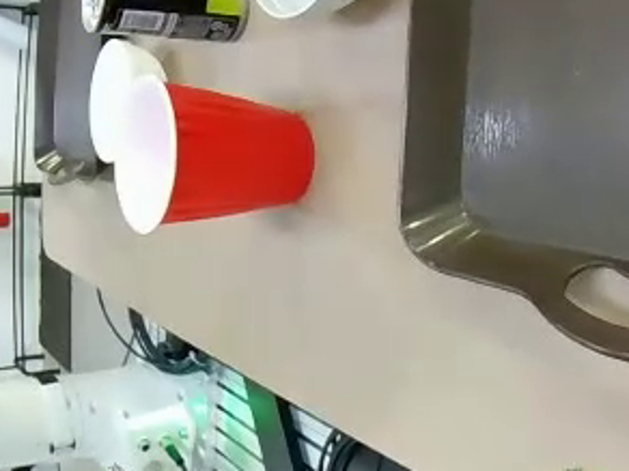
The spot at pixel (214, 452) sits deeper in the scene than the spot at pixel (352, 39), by 47.8 cm.
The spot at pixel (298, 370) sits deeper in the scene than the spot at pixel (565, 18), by 19.9 cm.
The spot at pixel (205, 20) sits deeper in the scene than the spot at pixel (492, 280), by 22.1 cm.
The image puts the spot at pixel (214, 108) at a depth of 46.2 cm.
